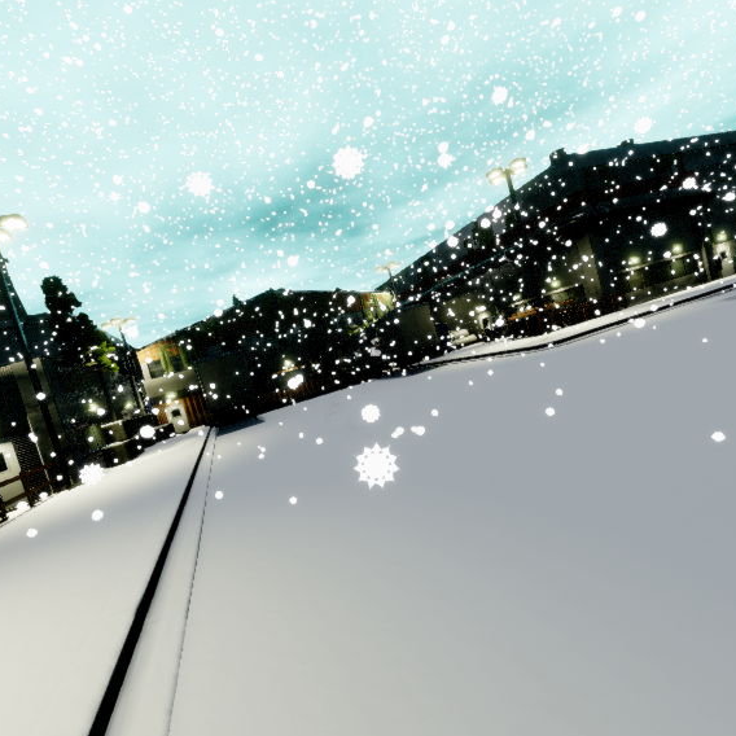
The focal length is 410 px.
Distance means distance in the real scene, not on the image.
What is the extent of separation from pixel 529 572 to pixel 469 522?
3.65ft

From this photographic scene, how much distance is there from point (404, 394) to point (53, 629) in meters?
14.2

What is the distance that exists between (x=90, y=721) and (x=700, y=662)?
3.51 metres

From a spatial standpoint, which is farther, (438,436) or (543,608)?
(438,436)

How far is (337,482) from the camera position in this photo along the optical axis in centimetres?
714

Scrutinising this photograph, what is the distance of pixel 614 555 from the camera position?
3.15 m

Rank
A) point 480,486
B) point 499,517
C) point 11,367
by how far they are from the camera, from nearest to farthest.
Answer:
1. point 499,517
2. point 480,486
3. point 11,367

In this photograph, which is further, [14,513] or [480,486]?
[14,513]

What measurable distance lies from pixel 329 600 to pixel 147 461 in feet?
52.2

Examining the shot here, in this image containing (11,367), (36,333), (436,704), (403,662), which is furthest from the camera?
(36,333)

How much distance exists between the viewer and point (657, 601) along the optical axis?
258 centimetres

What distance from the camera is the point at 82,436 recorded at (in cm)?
1766

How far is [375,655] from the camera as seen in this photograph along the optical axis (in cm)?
276

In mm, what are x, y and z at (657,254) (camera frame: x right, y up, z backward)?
(21087, 8199, -31017)

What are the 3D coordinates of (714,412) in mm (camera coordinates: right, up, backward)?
(4576, -604, -5560)

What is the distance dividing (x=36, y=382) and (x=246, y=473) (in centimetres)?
1013

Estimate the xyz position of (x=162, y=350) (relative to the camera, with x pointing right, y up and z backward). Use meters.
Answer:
(-17.63, 1.43, -35.23)

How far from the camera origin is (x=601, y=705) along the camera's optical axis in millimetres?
2019

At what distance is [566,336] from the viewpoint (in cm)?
1968

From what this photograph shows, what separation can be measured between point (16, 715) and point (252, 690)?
5.35 feet

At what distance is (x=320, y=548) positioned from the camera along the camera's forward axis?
4.66 metres

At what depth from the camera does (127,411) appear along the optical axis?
2659cm

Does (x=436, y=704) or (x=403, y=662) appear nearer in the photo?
(x=436, y=704)
